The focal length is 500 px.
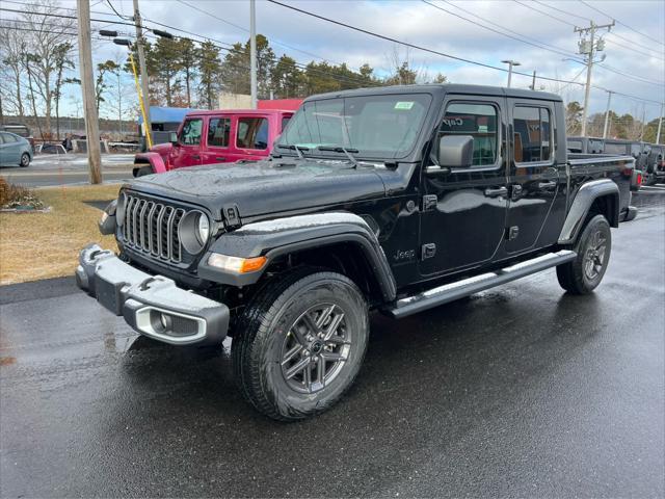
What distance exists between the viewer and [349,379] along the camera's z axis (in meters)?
3.13

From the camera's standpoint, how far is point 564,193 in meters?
4.81

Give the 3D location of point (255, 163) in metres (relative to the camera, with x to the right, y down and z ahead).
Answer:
(-0.63, -0.69, 4.04)

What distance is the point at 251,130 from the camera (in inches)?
342

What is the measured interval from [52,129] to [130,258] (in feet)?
177

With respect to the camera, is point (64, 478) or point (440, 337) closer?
point (64, 478)

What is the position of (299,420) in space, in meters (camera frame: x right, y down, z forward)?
(-0.19, 1.01, 2.96)

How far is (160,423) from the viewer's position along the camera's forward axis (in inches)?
114

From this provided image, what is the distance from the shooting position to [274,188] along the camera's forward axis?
2846 millimetres

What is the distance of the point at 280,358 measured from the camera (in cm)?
276

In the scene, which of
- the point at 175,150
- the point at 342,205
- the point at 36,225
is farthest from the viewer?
the point at 175,150

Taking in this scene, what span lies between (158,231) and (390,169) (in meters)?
1.54

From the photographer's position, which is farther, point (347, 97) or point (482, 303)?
point (482, 303)

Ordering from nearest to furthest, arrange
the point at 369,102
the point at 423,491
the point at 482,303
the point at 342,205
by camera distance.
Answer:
the point at 423,491 → the point at 342,205 → the point at 369,102 → the point at 482,303

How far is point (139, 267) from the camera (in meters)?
3.37

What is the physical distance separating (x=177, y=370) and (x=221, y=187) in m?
1.47

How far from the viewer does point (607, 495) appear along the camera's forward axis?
7.87ft

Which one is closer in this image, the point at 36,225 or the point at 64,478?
the point at 64,478

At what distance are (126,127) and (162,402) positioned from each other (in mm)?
57064

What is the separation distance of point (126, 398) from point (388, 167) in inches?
89.3

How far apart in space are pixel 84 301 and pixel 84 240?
113 inches

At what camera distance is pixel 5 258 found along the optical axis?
6.36 metres

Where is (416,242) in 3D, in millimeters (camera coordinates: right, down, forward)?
(581, -47, 3475)
